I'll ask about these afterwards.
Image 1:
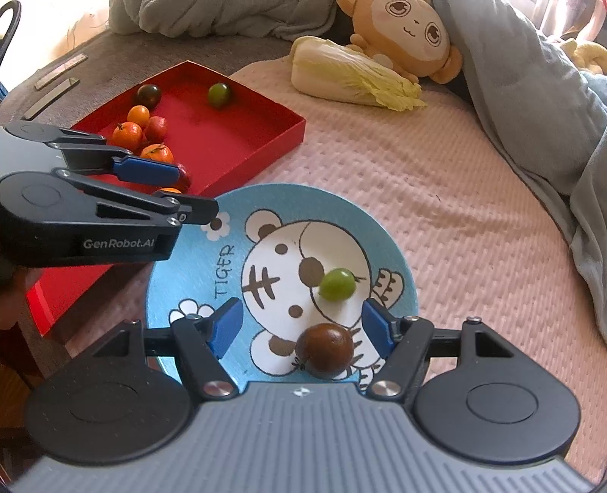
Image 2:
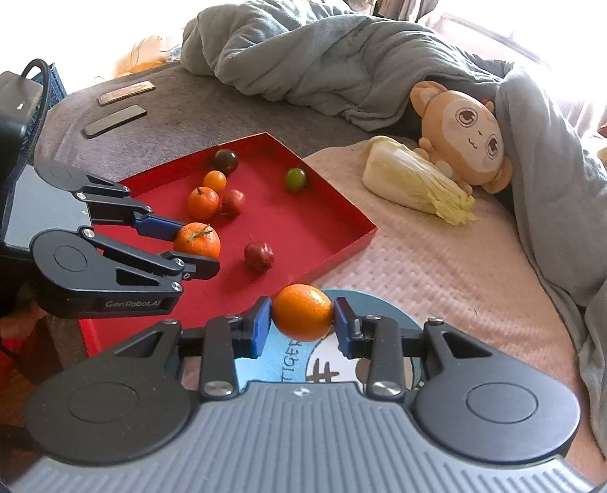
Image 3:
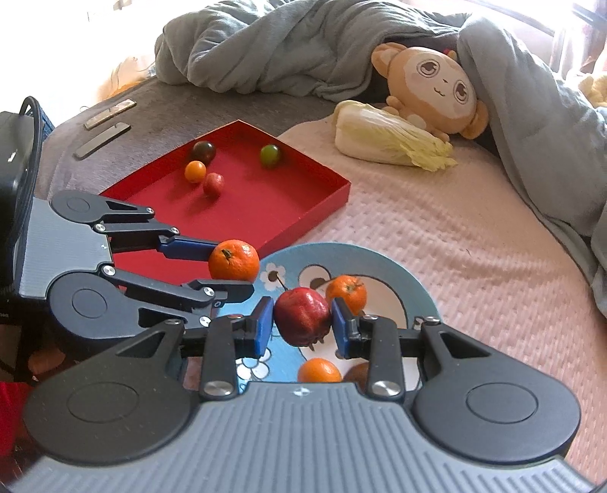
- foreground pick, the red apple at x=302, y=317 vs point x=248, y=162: red apple at x=302, y=317
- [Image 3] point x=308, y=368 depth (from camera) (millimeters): 206
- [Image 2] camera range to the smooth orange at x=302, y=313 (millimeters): 135
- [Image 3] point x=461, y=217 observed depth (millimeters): 336
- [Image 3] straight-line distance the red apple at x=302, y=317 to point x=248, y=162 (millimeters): 327
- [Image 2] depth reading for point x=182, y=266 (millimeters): 171
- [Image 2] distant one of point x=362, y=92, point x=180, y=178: point x=362, y=92
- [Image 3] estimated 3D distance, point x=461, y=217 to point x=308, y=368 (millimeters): 278
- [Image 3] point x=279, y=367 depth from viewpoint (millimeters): 229
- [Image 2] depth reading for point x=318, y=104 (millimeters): 574
